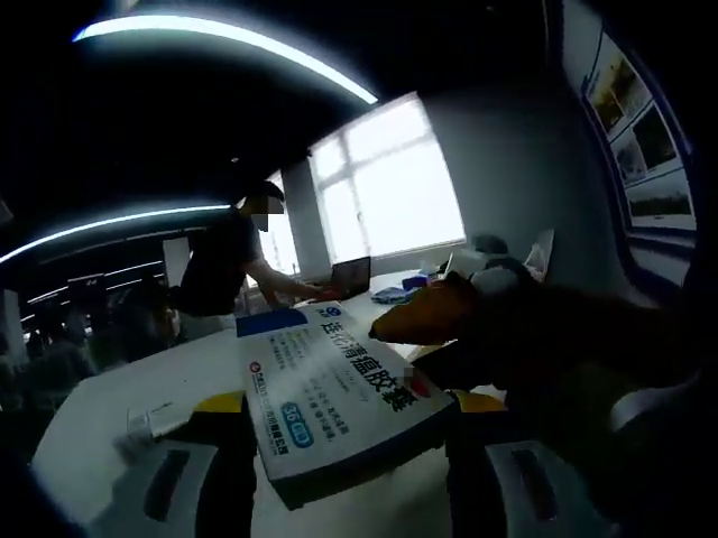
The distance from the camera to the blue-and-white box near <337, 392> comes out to 0.089 m.
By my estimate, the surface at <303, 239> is 3.543 m from the camera.
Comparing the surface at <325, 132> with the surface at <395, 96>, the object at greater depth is the surface at <325, 132>.
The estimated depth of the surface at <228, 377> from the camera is 0.435 m.
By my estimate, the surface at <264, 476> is 0.134 m from the camera.
